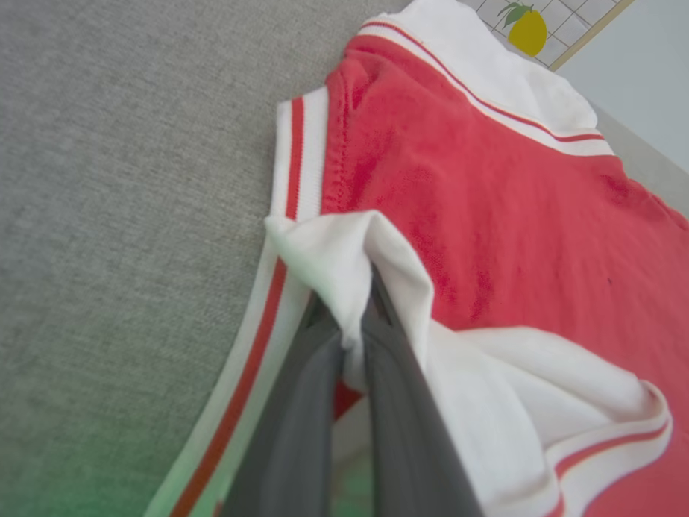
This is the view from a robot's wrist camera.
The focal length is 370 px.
Question: Measured from the camera, is the white sleeve at pixel (344, 267) farther than pixel (454, 93)?
Answer: No.

Question: what is distance of pixel (237, 17) to the camera
In centimeters, please. Number only.
Answer: 13.6

Question: What's the distance to pixel (41, 61) from the camera position? In centimeters, please. Number only.
Answer: 9.7

Question: In this photo, does pixel (53, 83) lie less than 20 centimeters from the point the shot was taken from?
Answer: Yes.

Question: Work out whether pixel (411, 381) or pixel (130, 163) is the more distant one.
Answer: pixel (130, 163)

Question: More than 10 centimeters between the camera and pixel (600, 326)?
Answer: Yes.

Question: Length of the straight line joining pixel (53, 83) and the white sleeve at pixel (344, 267)? In centimeters, please. Number only.
Answer: 9.7

